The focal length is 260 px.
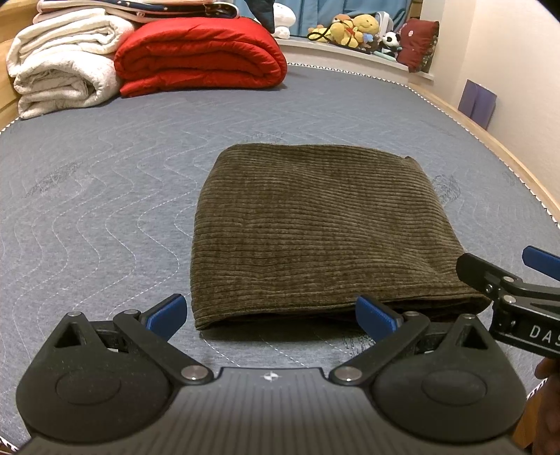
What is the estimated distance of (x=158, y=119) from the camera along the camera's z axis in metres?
0.566

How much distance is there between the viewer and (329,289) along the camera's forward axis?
216 millimetres

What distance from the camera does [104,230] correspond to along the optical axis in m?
0.310

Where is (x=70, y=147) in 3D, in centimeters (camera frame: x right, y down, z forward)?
(-49.0, -21.5, 47.0)

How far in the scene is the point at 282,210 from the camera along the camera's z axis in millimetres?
275

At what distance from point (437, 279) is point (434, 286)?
1.6 centimetres

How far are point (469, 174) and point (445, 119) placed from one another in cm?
54.3

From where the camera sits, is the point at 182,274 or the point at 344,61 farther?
the point at 344,61

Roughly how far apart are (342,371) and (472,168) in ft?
2.553

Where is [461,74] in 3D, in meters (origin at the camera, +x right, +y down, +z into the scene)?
(1.197, -1.016, 1.079)

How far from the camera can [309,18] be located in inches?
54.55

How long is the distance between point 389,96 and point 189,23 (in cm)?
86.2

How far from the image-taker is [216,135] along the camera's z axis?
0.508m

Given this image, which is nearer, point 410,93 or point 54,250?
point 54,250

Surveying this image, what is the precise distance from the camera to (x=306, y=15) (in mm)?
1375

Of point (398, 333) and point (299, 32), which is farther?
point (299, 32)

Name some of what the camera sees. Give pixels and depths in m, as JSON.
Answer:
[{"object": "folded red quilt", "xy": [200, 60], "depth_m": 0.661}, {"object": "olive-brown corduroy pants", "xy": [308, 228], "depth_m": 0.263}, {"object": "grey quilted mattress", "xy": [88, 217], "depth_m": 0.323}]

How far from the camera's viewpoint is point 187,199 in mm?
364
